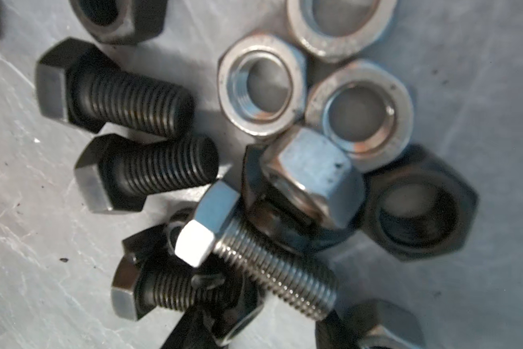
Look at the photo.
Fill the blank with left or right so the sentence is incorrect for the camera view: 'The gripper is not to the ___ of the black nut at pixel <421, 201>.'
left
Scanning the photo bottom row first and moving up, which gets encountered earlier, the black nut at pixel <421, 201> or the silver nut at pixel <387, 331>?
the silver nut
